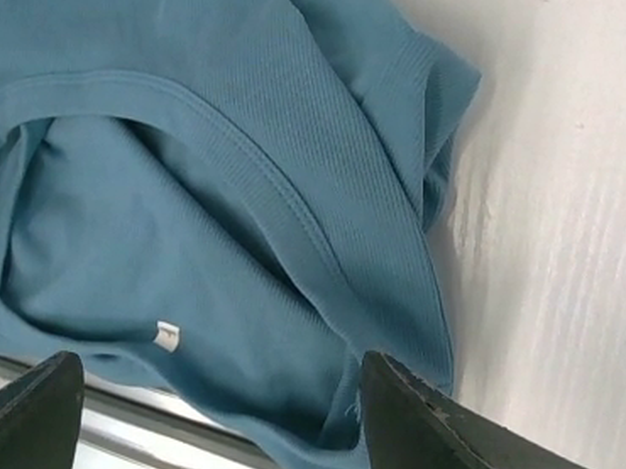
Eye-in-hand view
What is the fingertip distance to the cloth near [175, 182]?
13.2cm
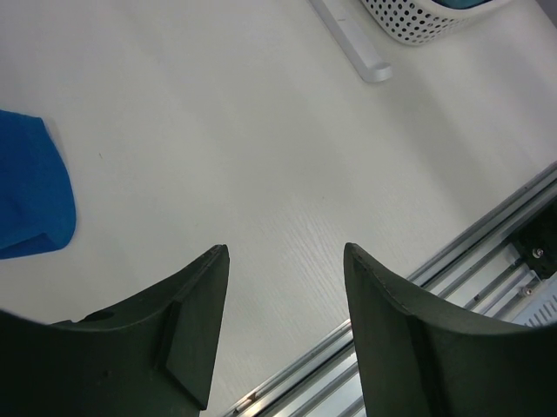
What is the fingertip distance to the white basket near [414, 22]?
41.6cm
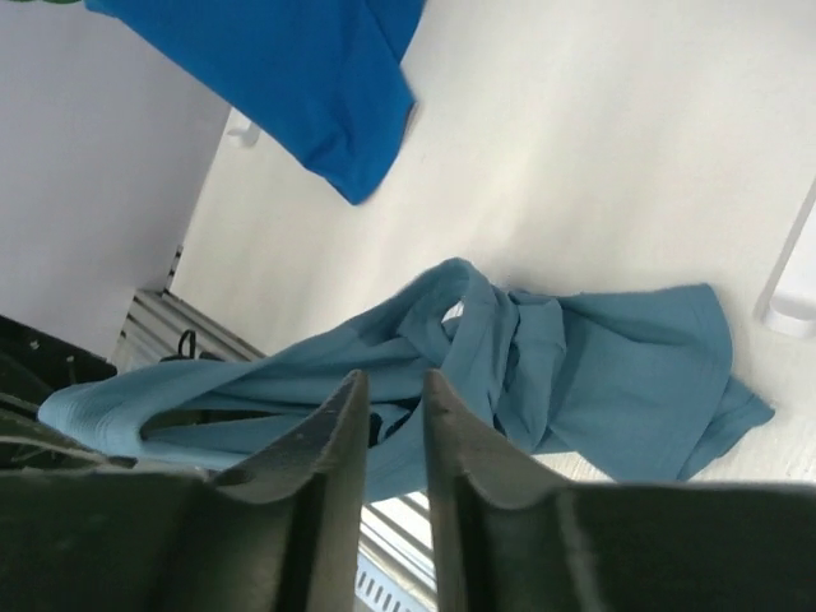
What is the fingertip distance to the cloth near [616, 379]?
26.1cm
